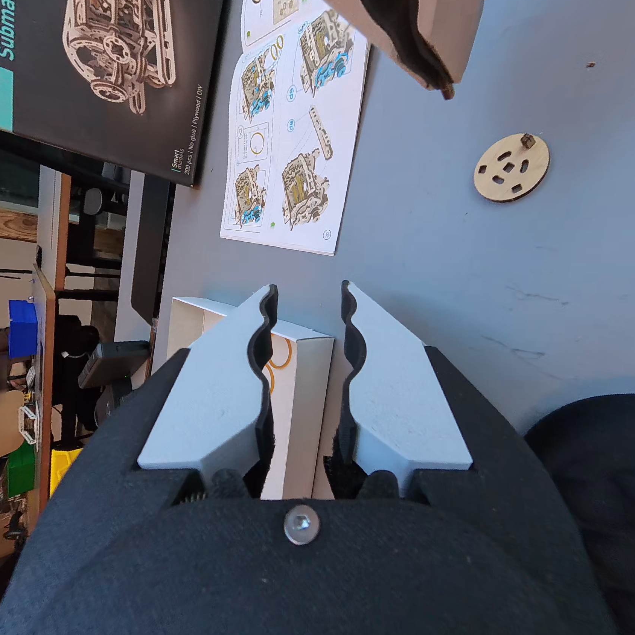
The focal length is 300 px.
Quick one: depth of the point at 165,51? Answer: 9.9 inches
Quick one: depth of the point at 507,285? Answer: 5.0 inches
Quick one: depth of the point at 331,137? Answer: 7.5 inches
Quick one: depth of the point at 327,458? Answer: 7.6 inches
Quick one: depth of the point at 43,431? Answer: 55.8 inches
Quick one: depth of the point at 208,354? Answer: 3.6 inches
